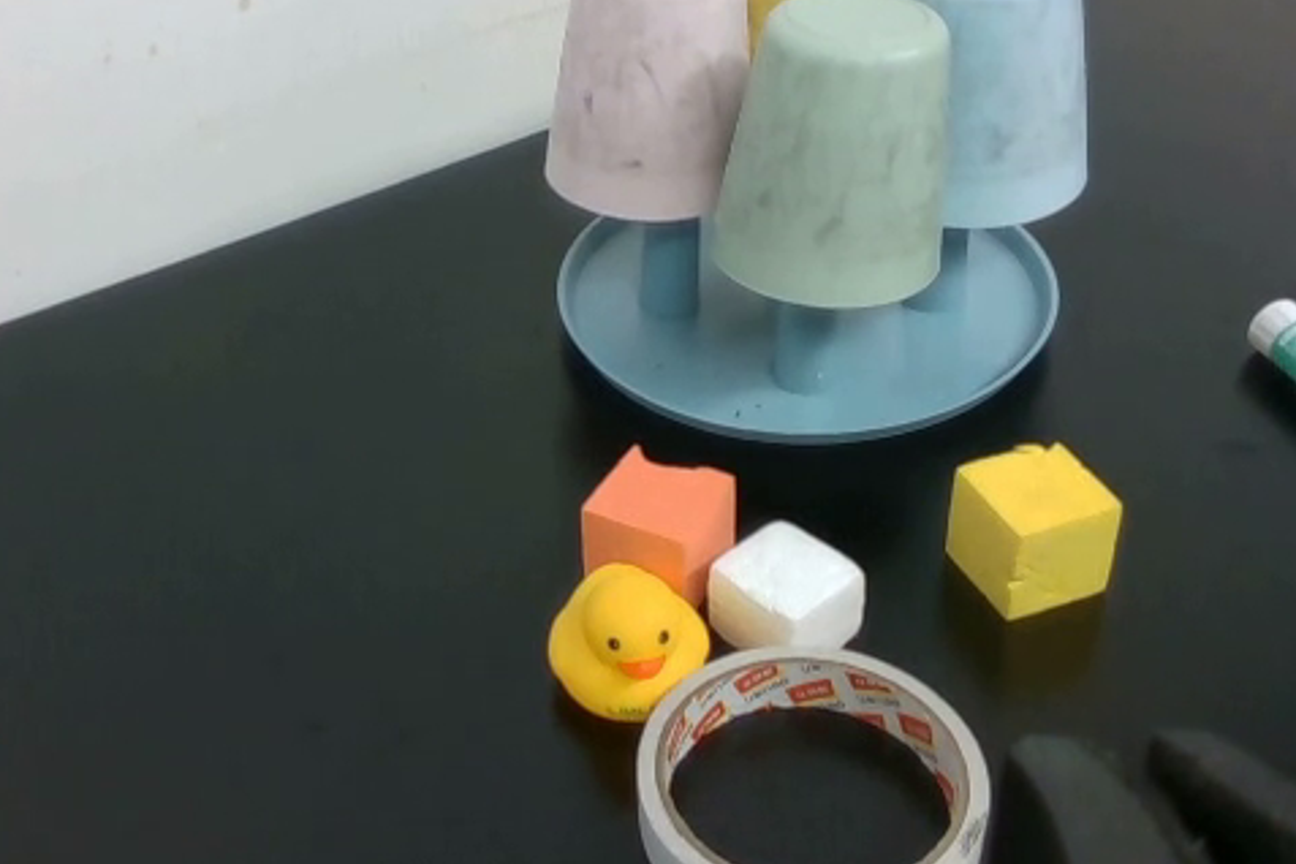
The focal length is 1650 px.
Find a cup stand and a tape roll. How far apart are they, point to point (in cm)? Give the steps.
Cup stand: at (805, 398), depth: about 61.0 cm
Tape roll: at (811, 802), depth: about 45.9 cm
Offset across the image: about 11.9 cm
Depth offset = 61.0 - 45.9 = 15.1 cm
Straight-line distance = sqrt(offset across the image^2 + depth offset^2) = sqrt(11.9^2 + 15.1^2) = 19.2 cm
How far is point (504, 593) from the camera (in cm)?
53.6
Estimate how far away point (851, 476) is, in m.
0.575
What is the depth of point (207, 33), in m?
0.699
